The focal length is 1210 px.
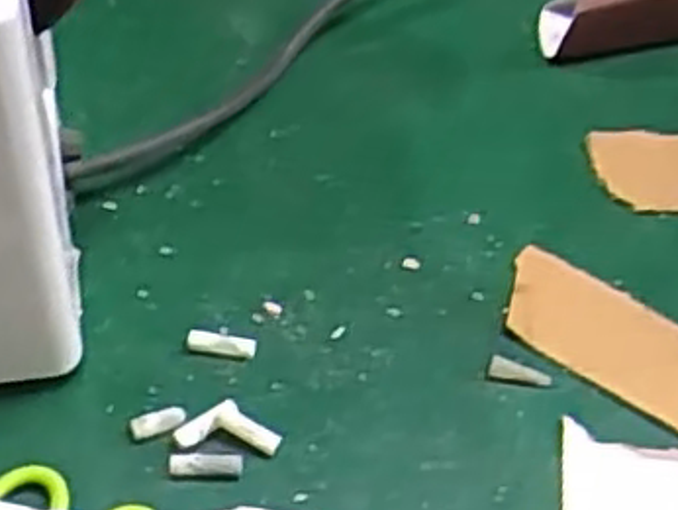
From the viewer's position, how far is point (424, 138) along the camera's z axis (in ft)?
1.623

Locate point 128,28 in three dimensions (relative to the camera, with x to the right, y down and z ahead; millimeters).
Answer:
(-91, -98, 533)

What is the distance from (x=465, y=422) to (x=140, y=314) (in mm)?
120

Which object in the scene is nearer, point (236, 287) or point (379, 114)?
point (236, 287)

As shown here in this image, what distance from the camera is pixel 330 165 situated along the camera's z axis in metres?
0.484

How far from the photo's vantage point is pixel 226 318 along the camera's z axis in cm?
42.1

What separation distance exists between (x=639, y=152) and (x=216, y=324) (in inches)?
7.23

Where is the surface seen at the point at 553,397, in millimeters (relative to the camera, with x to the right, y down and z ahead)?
(72, 48, 404)

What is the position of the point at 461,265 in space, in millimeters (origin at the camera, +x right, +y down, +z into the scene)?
(44, 4, 440)

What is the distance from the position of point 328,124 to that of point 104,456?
0.177m

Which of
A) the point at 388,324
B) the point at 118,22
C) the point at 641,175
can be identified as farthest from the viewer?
the point at 118,22

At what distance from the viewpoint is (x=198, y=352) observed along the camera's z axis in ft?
1.343

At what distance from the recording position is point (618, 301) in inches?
17.07

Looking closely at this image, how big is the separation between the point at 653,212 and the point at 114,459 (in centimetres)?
22.3

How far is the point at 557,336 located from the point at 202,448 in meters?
0.129

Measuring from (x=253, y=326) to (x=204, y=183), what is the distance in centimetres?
7.4

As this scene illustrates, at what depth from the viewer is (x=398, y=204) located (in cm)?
46.2

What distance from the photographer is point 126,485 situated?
1.232 ft

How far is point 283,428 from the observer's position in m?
0.392

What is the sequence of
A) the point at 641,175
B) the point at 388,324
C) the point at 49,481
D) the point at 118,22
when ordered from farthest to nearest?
1. the point at 118,22
2. the point at 641,175
3. the point at 388,324
4. the point at 49,481

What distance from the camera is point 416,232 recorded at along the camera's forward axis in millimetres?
449

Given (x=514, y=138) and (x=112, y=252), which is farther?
(x=514, y=138)

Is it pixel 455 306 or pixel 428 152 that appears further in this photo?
pixel 428 152
